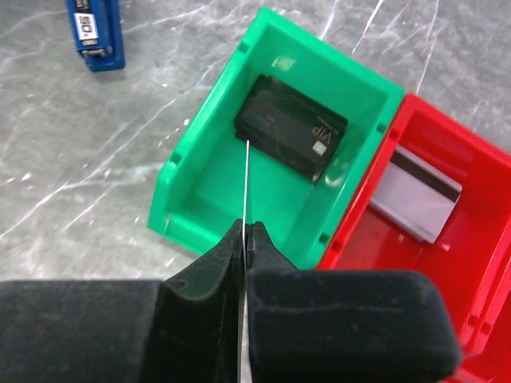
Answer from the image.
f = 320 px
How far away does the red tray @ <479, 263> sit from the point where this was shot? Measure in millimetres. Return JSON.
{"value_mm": 234}
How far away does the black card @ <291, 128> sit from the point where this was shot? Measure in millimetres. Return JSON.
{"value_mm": 284}
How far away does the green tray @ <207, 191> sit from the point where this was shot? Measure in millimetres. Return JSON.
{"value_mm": 282}
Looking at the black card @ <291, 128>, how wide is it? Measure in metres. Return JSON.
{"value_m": 0.06}
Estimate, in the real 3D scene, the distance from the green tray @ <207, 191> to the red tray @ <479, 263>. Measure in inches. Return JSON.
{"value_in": 9}
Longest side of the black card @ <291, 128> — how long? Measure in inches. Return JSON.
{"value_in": 4}
